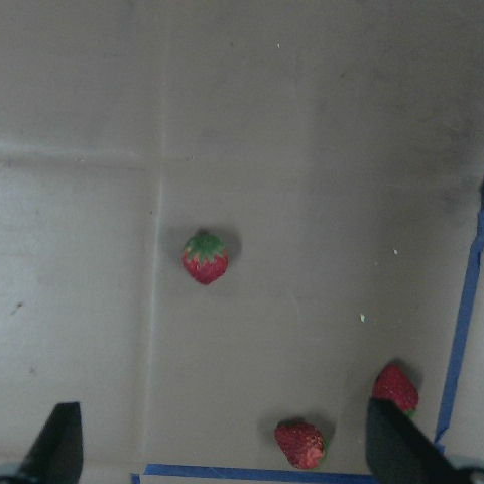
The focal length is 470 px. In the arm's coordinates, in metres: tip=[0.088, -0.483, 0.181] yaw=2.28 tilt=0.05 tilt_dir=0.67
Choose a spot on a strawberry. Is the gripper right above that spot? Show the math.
Strawberry: at (206, 259)
Going straight down, the gripper lands at: (204, 286)
Offset right in the picture ~ 0.000 m
Offset up in the picture ~ 0.025 m
Picture right, in the arm's axes = (cos(yaw), sin(yaw)) = (cos(2.28), sin(2.28)) = (-0.651, 0.759)
Picture up, in the arm's axes = (-sin(yaw), cos(yaw)) = (-0.759, -0.651)
Move = offset right * picture right + offset up * picture up = 0.000 * (-0.651, 0.759) + 0.025 * (-0.759, -0.651) = (-0.019, -0.016) m
Target = tip + move = (0.088, -0.483) + (-0.019, -0.016) = (0.069, -0.499) m
Distance to move = sqrt((-0.019)**2 + (-0.016)**2) = 0.025 m
Lined up (within 0.02 m)? 0.025 >= 0.02, so no
